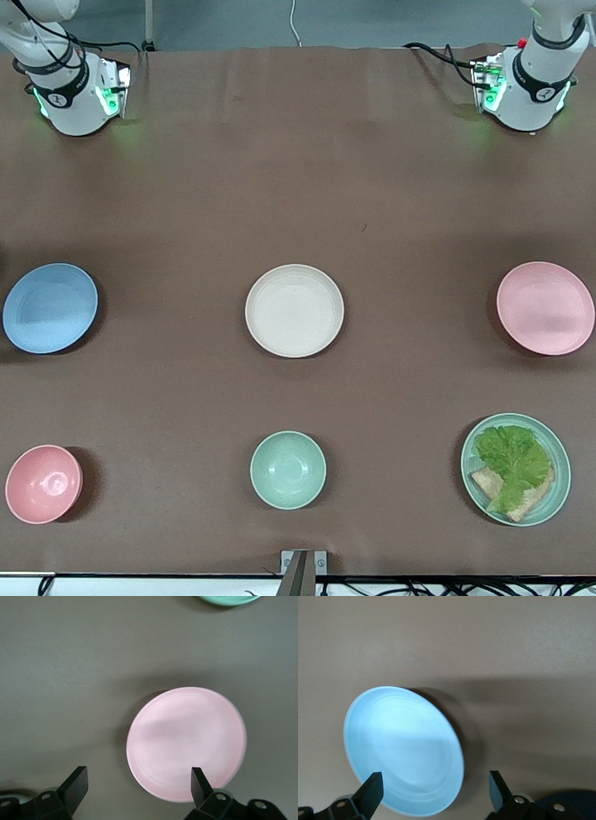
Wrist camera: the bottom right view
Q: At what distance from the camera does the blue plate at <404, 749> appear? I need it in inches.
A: Roughly 11.2 inches from the viewpoint.
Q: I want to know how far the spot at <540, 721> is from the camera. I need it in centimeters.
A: 20.0 centimeters or so.
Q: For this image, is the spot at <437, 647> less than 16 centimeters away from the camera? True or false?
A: false
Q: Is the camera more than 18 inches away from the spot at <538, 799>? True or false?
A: false
